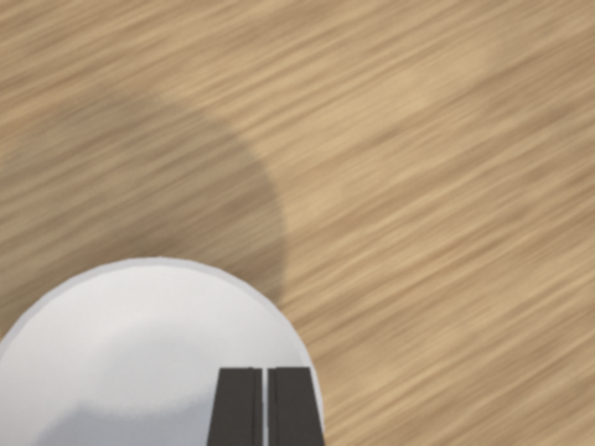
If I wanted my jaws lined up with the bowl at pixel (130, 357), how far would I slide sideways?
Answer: 54 millimetres to the left.
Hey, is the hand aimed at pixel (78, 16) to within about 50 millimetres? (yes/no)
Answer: No.
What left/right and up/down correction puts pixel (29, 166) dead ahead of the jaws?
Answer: 97 millimetres to the left, 11 millimetres up.
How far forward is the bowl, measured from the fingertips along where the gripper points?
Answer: Approx. 76 millimetres.
